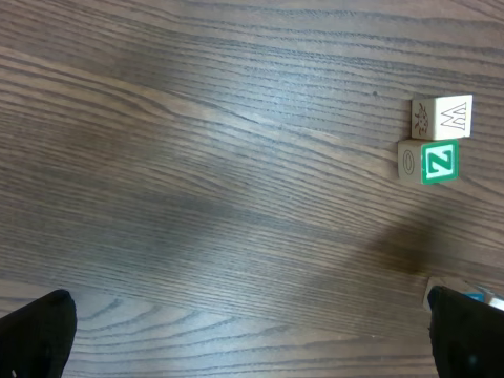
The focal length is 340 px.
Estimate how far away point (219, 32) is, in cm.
23.6
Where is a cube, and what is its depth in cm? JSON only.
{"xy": [427, 158], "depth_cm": 24.7}
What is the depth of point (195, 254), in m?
0.267
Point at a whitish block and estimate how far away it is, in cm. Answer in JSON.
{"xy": [441, 113], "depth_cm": 24.1}
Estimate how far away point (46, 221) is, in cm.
24.4
